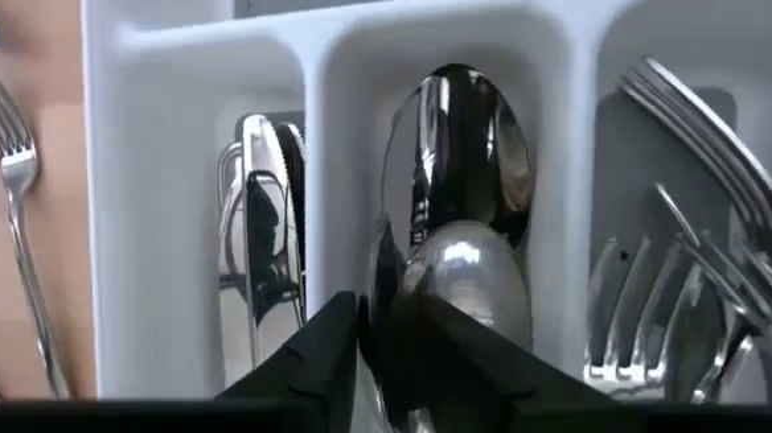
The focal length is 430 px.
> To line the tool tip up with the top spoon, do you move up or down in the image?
Shift up.
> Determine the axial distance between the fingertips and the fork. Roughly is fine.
Roughly 8 cm.
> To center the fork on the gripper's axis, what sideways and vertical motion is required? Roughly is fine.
It needs 16 cm left and 1 cm up.
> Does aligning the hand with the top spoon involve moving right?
Yes
